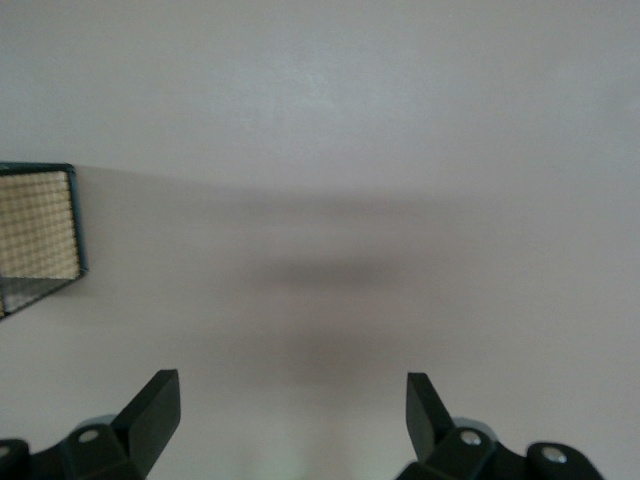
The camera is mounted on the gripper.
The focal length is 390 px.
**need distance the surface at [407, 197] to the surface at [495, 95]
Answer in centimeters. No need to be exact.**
17 cm

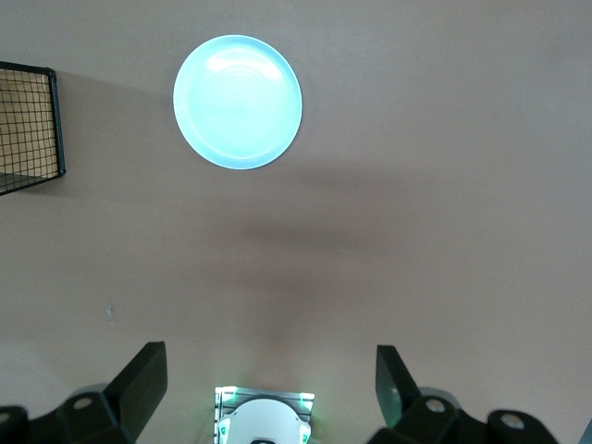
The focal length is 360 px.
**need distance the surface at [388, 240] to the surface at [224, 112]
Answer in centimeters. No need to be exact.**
34 cm

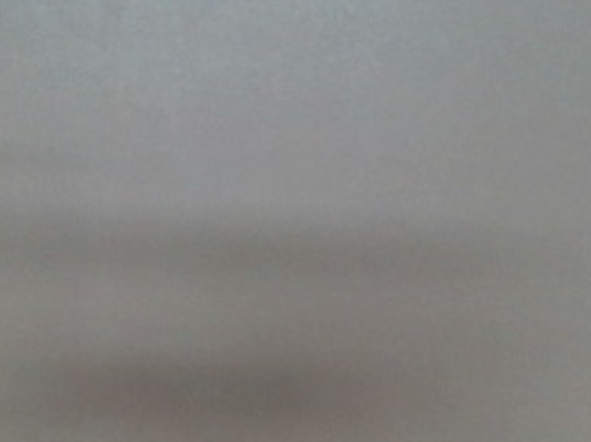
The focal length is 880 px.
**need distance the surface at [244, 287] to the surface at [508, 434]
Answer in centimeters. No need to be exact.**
21 cm

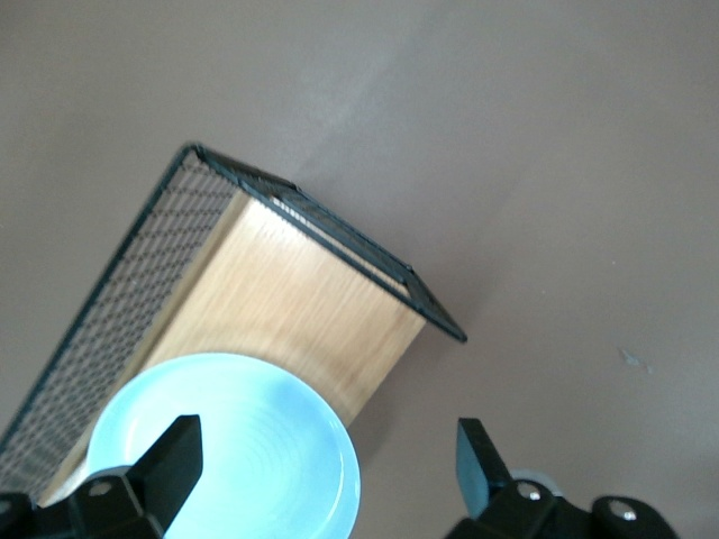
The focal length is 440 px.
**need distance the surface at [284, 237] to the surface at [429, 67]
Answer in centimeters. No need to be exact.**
25 cm

